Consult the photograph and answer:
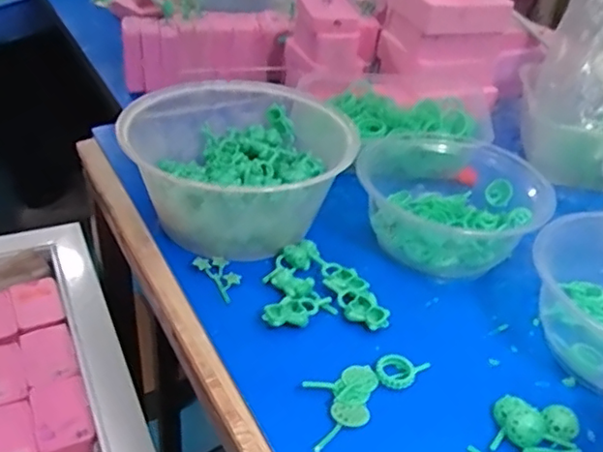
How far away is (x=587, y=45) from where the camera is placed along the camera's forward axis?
55.5 centimetres

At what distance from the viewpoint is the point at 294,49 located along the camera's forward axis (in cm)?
62.5

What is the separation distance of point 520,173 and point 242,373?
10.30 inches

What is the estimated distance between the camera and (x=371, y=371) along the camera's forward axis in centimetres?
35.9

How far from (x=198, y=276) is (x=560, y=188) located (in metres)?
0.336

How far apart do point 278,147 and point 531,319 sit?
8.83 inches

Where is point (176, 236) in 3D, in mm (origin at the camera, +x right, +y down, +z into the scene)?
(-90, 8, 441)

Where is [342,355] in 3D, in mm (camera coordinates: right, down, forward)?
(24, 78, 372)

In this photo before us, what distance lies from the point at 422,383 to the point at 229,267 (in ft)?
0.488

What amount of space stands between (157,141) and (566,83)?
1.217 feet

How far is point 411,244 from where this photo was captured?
44.2 cm

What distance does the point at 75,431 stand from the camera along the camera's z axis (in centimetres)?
50.2

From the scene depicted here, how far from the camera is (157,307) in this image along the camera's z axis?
423 millimetres

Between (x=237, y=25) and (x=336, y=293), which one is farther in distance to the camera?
(x=237, y=25)

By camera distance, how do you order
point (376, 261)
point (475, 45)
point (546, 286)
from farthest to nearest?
point (475, 45)
point (376, 261)
point (546, 286)

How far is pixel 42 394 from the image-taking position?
53.2cm

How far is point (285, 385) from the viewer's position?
0.347 metres

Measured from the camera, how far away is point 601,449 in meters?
0.338

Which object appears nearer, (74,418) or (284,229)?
(284,229)

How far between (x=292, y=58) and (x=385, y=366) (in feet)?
1.257

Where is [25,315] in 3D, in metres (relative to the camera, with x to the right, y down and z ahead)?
(-0.272, 0.088, 0.598)

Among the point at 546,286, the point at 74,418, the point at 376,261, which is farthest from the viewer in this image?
the point at 74,418

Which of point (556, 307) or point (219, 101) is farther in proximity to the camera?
point (219, 101)
